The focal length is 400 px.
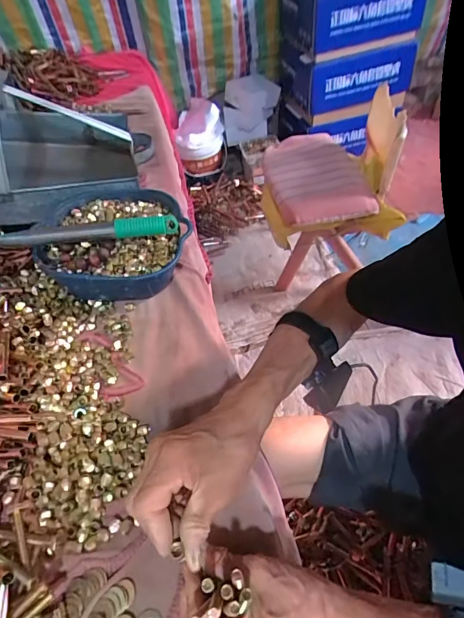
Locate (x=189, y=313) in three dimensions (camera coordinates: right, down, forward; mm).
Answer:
(-64, 6, 603)

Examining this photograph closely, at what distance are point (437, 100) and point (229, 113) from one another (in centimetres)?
100.4

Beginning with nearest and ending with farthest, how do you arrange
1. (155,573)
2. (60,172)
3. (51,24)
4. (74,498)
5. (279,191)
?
(155,573), (74,498), (60,172), (279,191), (51,24)

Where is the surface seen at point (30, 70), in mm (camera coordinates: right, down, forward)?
(-565, -668, 1130)

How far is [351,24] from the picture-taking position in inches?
53.55

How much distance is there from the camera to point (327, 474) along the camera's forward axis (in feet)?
1.770

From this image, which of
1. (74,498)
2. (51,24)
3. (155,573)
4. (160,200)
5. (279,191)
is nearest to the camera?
(155,573)

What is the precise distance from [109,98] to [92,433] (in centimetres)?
107.2

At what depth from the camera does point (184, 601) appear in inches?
13.35

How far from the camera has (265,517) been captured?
1.414 ft

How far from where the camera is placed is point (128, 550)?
1.336 feet

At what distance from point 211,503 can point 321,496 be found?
29.3cm

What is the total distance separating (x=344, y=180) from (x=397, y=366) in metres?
0.511

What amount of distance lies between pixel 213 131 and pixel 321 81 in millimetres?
448

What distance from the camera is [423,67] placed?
185.6 centimetres

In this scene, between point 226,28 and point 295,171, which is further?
point 226,28

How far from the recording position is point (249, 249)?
1.402m

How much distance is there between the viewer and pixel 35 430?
470 mm

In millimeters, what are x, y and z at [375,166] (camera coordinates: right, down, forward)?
(395, -392, 1103)

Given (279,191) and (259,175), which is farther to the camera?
(259,175)

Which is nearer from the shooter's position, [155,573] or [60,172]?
[155,573]

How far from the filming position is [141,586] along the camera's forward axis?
388mm

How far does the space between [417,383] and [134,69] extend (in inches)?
51.71
